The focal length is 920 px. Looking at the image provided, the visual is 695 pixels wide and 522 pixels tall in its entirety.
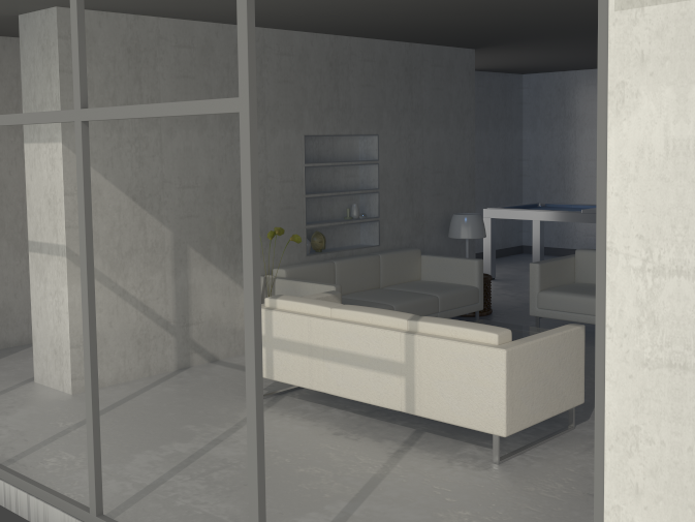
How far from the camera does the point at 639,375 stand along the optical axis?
85.7 inches

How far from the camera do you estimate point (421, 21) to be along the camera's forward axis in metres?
6.80

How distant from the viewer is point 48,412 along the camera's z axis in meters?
5.54

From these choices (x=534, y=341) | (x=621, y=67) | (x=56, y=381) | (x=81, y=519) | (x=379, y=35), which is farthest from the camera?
(x=379, y=35)

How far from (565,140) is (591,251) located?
4897mm

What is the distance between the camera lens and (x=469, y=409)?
4714 mm

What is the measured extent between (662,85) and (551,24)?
17.8ft

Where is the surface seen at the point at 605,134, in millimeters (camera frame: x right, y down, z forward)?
(603, -296, 2169)

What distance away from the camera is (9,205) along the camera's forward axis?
7.23m

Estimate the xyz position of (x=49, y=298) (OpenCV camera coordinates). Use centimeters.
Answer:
(-199, 25, 603)

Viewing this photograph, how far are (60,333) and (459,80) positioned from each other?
4.72m

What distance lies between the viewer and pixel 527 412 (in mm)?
4725

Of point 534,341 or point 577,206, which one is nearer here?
point 534,341

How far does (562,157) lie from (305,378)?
7.98m

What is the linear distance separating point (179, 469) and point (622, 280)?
2.99 meters

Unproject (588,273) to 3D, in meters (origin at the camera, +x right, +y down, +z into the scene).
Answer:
(2.04, 0.10, 7.94)

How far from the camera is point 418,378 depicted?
194 inches

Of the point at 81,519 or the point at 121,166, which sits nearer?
the point at 81,519

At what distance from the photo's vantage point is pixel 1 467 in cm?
446

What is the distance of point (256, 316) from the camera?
10.1ft

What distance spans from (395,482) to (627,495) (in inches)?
90.1

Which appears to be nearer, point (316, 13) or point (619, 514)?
point (619, 514)

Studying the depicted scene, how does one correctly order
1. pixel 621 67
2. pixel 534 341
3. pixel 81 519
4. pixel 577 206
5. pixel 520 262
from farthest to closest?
pixel 520 262, pixel 577 206, pixel 534 341, pixel 81 519, pixel 621 67
